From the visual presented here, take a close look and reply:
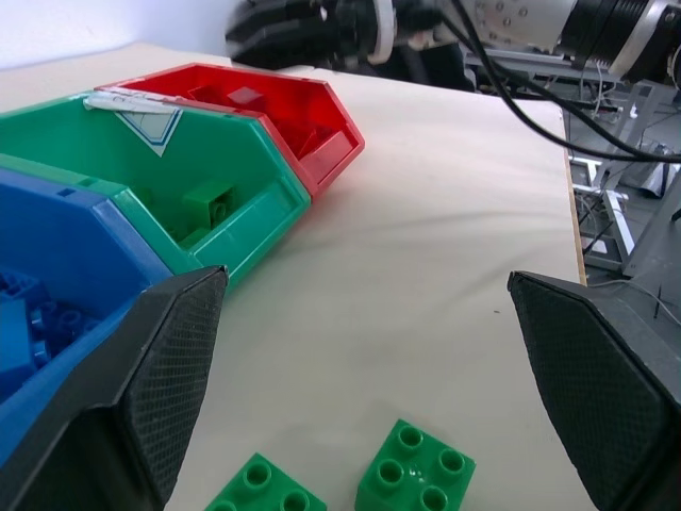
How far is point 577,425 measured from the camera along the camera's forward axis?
7.4cm

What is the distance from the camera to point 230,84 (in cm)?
39.6

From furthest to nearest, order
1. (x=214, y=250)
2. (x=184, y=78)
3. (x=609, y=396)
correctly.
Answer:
(x=184, y=78) > (x=214, y=250) > (x=609, y=396)

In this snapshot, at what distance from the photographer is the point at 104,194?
172 mm

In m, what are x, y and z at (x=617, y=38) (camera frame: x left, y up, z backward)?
(-0.197, 0.155, -0.294)

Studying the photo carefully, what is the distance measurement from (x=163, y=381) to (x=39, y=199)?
0.150 metres

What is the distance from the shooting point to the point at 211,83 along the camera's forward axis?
0.398 metres

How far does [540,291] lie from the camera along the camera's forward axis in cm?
8.9

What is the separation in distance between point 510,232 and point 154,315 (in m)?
0.304

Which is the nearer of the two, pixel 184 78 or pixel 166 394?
pixel 166 394

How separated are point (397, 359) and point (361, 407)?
1.36 inches

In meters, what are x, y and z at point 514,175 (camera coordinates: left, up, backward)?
(-0.171, 0.081, -0.411)

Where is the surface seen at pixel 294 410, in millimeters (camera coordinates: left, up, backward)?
(21, -69, -188)

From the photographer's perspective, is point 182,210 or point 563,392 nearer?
point 563,392

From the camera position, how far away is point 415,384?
0.662 feet

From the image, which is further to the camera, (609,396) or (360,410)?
(360,410)

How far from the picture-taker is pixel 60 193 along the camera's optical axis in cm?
17.2

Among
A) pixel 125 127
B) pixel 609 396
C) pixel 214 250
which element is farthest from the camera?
pixel 125 127

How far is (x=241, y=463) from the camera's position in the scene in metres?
0.168

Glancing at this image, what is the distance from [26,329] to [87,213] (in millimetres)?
57

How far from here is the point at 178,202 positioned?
0.303 m

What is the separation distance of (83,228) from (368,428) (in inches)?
5.78
